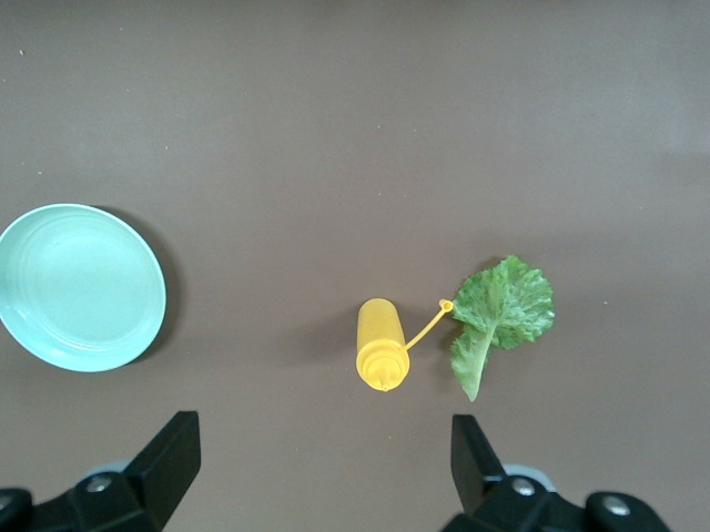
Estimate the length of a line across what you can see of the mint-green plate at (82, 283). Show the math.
Actual size ≈ 19.7 cm
Edge pixels: (83, 205), (83, 370)
Apparent size = 370 − 205 = 165 px
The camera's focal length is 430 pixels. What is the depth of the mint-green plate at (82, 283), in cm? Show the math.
Depth = focal length × actual size ÷ apparent size = 430 × 19.7 ÷ 165 = 51.3 cm
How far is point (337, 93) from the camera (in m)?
0.468
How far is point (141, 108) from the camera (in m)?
0.470
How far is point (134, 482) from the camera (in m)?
0.112
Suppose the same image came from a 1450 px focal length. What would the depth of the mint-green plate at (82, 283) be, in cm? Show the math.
Depth = focal length × actual size ÷ apparent size = 1450 × 19.7 ÷ 165 = 173.1 cm
